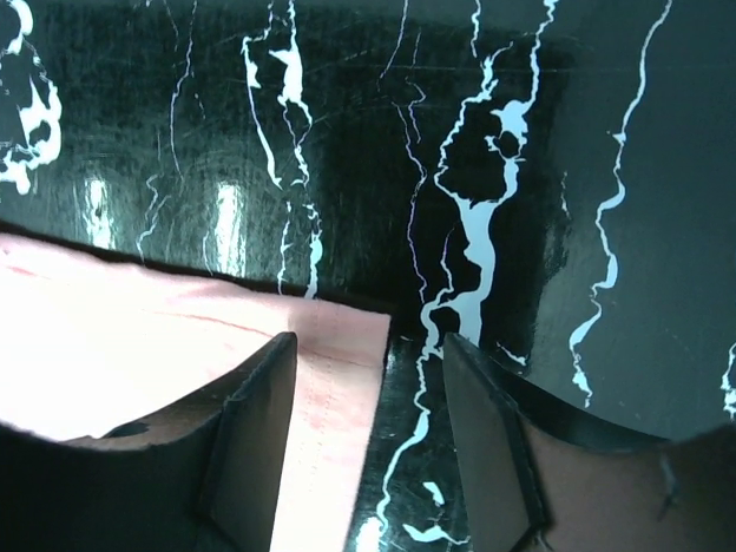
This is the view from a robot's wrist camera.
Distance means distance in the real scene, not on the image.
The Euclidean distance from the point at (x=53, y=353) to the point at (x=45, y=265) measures 4 cm.
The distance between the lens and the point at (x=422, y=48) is 13 cm.
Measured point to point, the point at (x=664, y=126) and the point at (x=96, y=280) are 19 cm apart.
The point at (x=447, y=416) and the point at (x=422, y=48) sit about 12 cm from each other.
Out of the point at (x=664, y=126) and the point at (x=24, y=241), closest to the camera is the point at (x=664, y=126).
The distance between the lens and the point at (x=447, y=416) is 16 cm.
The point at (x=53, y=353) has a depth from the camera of 19 cm.
